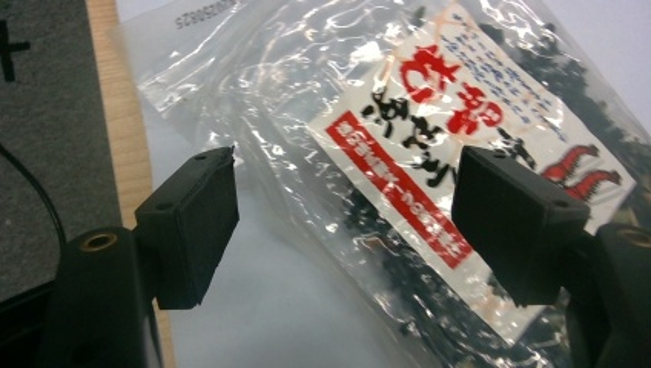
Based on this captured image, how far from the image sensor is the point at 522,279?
0.08 meters

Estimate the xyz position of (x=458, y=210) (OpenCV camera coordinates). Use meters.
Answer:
(0.044, 0.009, 0.110)

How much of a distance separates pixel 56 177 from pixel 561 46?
966 mm

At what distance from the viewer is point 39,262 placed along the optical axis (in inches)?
29.81

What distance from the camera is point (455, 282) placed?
5.38 inches

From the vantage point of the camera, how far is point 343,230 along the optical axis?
0.14 m

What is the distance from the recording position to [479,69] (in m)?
0.15

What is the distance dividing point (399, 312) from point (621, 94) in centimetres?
18.0

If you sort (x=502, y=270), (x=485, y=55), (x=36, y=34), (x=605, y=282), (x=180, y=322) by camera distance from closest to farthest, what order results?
1. (x=605, y=282)
2. (x=502, y=270)
3. (x=180, y=322)
4. (x=485, y=55)
5. (x=36, y=34)

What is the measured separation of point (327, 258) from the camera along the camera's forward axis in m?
0.14

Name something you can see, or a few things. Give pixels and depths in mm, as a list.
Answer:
- bag [399, 154]: 141 mm

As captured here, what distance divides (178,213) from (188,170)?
21mm

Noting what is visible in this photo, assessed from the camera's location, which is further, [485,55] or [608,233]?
[485,55]

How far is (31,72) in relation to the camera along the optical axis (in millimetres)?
790

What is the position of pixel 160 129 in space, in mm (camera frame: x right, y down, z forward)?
(-72, -24, 144)

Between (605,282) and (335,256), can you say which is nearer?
(605,282)

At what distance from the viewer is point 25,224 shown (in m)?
0.76

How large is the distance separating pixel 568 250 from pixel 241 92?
13.1 centimetres
